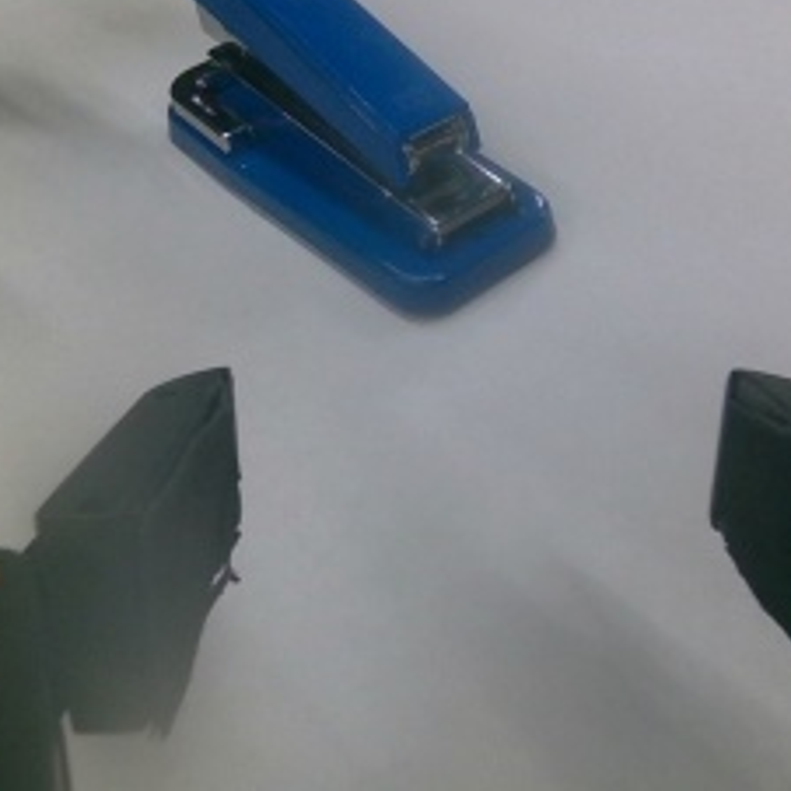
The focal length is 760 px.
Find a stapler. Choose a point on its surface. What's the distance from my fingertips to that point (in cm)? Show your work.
Where the fingertips would meet: at (468, 414), depth: about 11.2 cm
Stapler: at (358, 127), depth: about 18.1 cm
Ahead = object depth - fingertip depth = 18.1 - 11.2 = 6.9 cm
Right of the fingertips: about -2.1 cm
Down from the fingertips: about -6.4 cm
Straight-line distance = sqrt(ahead^2 + right^2 + down^2) = sqrt(6.9^2 + (-2.1)^2 + (-6.4)^2) = 9.6 cm
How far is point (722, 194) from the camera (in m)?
0.206
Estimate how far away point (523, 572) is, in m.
0.138
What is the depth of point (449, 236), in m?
0.180
